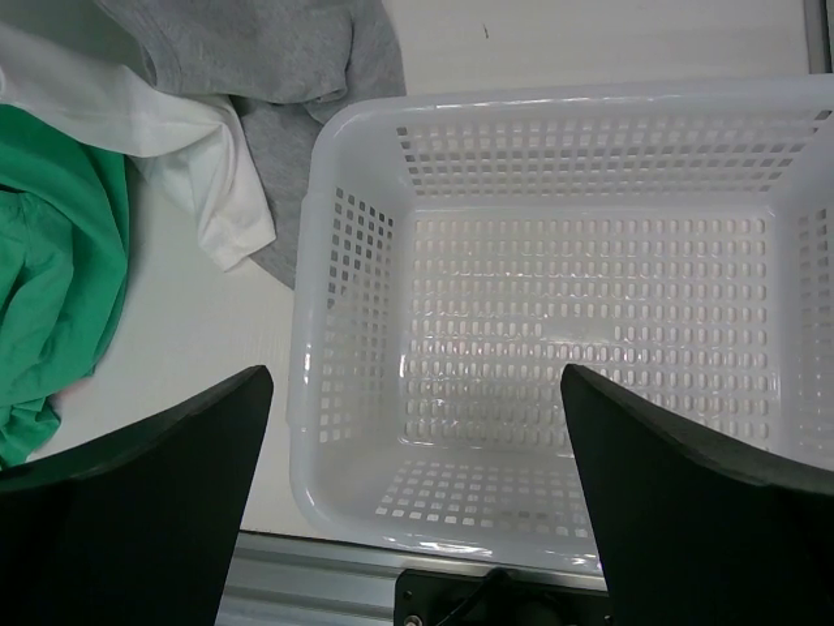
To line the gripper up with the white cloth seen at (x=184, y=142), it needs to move seven inches to the left.
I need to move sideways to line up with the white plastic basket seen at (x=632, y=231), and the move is six inches to the right.
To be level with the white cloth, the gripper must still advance eleven inches.
